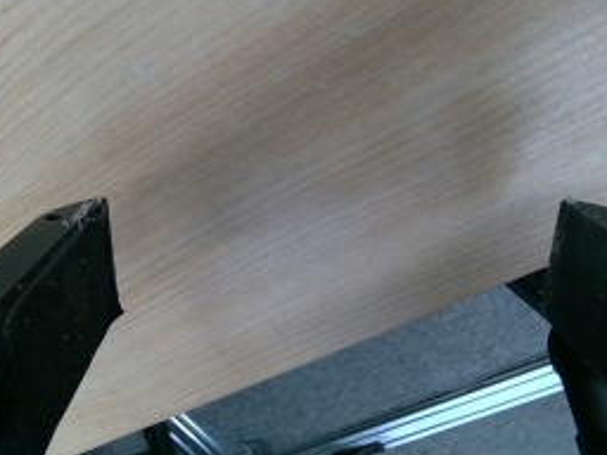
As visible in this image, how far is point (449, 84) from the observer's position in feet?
0.331

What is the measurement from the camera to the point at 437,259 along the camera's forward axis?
0.403ft

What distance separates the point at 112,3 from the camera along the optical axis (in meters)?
0.095

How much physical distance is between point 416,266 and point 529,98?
4.5cm

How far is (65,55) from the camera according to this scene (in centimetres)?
10.0

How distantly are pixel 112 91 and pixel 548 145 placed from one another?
9.0cm

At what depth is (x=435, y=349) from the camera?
100.7 centimetres

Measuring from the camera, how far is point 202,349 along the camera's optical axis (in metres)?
0.141

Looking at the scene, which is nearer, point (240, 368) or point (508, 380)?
point (240, 368)

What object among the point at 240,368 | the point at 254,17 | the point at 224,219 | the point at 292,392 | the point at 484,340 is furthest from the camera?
the point at 292,392

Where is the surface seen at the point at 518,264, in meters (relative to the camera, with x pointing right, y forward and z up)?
(0.050, 0.123, -0.009)

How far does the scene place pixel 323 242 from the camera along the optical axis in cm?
12.1

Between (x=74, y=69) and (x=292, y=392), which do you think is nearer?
(x=74, y=69)

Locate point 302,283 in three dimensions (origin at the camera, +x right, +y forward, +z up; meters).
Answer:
(0.000, 0.128, -0.014)

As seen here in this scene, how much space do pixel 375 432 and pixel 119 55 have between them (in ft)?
3.782

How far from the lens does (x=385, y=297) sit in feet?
0.424

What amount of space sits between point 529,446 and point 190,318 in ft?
4.253

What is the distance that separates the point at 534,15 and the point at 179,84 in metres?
0.068

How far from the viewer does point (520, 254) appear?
12.1 centimetres

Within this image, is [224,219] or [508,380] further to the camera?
[508,380]

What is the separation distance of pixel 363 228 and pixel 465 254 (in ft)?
0.082

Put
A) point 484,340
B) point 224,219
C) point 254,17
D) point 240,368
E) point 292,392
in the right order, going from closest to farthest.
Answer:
point 254,17 → point 224,219 → point 240,368 → point 484,340 → point 292,392

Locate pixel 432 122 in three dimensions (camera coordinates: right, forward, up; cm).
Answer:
(2.6, 10.5, 2.1)
